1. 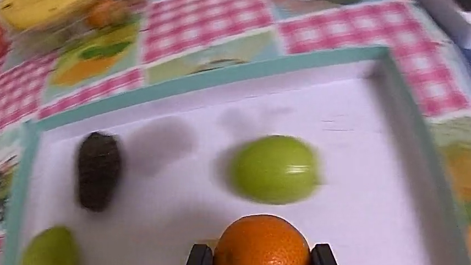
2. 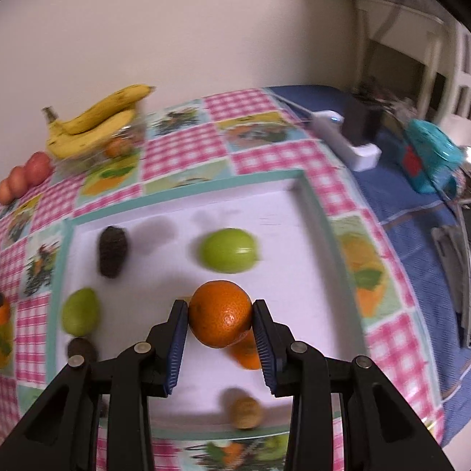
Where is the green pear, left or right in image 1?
left
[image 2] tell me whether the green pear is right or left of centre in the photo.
left
